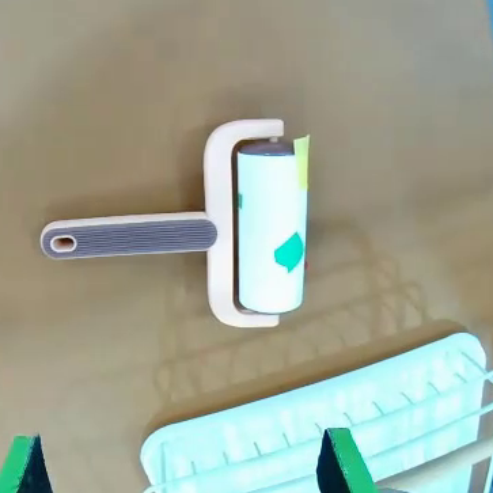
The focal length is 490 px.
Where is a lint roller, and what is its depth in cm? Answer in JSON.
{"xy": [272, 165], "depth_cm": 26.9}
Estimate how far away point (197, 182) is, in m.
0.314
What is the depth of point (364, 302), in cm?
35.9
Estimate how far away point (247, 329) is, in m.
0.361
